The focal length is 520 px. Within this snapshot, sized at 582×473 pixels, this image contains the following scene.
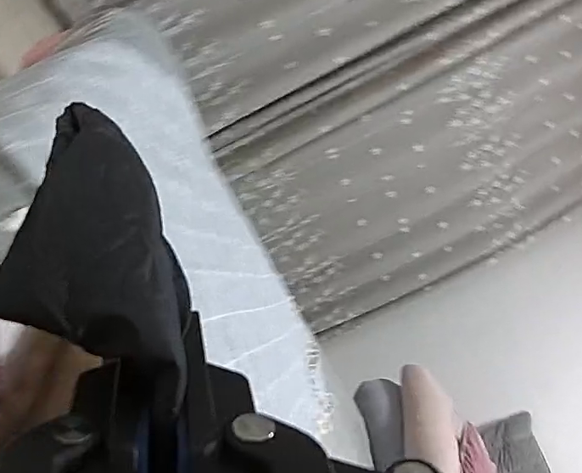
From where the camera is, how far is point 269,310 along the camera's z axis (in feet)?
3.482

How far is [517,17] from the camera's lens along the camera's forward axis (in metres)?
1.872

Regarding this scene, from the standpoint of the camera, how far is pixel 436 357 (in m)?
2.449

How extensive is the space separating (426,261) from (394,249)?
0.694ft

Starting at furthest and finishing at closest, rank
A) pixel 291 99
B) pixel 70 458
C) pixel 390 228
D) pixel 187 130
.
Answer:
pixel 390 228
pixel 291 99
pixel 187 130
pixel 70 458

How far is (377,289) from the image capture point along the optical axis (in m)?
2.616

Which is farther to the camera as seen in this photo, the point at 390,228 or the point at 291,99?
the point at 390,228

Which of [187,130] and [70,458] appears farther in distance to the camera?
[187,130]

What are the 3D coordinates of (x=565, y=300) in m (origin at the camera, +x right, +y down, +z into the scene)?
(1.430, 0.338, 2.397)

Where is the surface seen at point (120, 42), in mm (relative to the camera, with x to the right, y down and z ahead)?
(-264, -314, 763)

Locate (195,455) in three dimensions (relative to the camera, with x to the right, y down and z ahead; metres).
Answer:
(-0.013, 0.034, 0.075)

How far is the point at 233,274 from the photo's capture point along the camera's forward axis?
907 mm

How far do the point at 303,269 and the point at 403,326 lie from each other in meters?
0.647

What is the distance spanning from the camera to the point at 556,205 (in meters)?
2.541

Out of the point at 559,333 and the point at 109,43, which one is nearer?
the point at 109,43

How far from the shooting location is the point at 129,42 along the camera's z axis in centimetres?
78.8

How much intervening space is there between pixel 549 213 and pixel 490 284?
492 millimetres

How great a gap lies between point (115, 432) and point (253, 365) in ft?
2.452

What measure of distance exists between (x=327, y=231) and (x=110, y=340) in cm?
228.5

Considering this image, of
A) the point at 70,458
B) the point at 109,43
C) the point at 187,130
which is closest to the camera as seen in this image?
the point at 70,458

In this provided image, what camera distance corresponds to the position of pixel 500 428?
205.2 centimetres

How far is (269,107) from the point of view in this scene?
1.948 m

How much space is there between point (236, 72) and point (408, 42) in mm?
676
